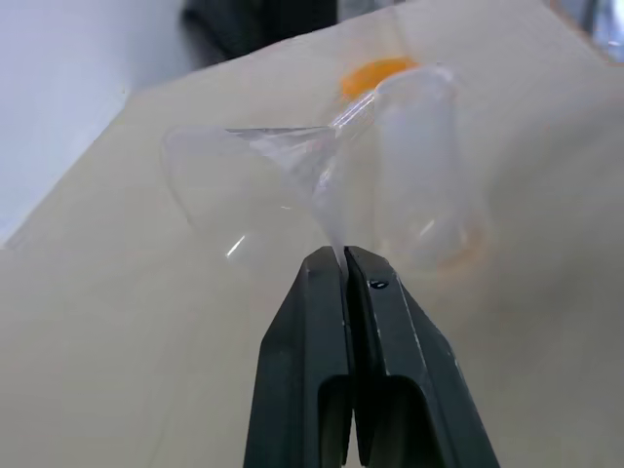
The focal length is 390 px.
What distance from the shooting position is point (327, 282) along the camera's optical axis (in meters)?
0.074

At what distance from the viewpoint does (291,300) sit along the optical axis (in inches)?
2.85

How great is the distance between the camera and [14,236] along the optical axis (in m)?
0.601

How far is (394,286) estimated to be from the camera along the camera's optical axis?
2.89 inches

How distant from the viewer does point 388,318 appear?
0.216 feet

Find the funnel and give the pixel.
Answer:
(254, 179)

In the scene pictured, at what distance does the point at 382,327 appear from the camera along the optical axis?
2.52 inches

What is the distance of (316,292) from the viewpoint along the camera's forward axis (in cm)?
7.1

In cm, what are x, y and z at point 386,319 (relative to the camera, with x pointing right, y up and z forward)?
(1.3, -1.4, 6.6)

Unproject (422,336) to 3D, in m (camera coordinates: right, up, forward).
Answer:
(0.019, -0.017, 0.064)

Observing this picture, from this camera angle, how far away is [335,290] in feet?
0.237

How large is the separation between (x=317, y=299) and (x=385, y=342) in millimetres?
14
